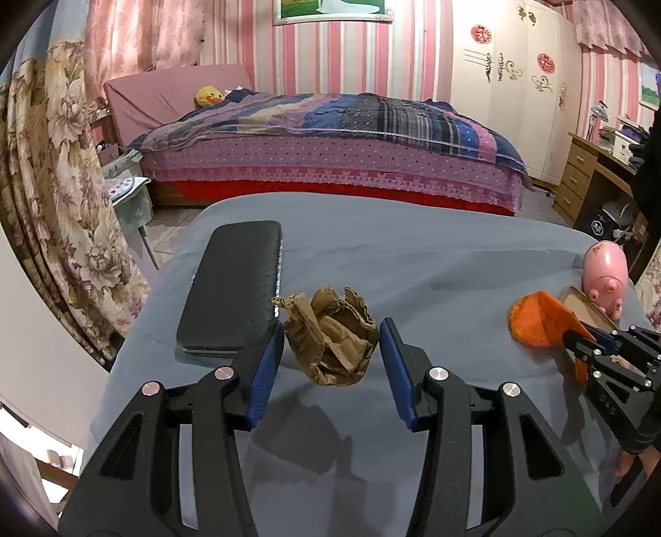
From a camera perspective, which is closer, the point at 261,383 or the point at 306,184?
the point at 261,383

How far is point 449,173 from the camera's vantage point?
3.115 feet

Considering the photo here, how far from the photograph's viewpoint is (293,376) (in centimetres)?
15.6

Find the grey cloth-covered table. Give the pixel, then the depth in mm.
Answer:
[434,256], 234 mm

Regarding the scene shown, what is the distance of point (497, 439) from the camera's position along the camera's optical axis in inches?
1.78

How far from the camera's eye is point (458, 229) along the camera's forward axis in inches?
11.08

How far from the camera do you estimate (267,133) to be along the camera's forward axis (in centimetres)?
99.3

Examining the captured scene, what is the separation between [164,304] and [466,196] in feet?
3.756

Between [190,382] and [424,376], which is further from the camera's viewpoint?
[190,382]

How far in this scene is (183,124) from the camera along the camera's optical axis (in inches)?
46.06

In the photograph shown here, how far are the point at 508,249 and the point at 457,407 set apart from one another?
0.258 meters

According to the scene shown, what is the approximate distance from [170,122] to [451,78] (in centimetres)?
239.2

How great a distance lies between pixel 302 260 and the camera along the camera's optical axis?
0.808ft

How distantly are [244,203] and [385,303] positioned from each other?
22.8 centimetres

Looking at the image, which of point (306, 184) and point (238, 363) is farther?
point (306, 184)

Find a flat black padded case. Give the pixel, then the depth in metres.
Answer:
(234, 289), 0.202 metres

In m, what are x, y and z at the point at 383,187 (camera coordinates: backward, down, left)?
(-1.057, -0.325, -0.229)

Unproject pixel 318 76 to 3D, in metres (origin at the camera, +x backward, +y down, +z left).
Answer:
(-2.343, -2.121, 0.136)

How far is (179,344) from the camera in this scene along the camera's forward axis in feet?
0.537
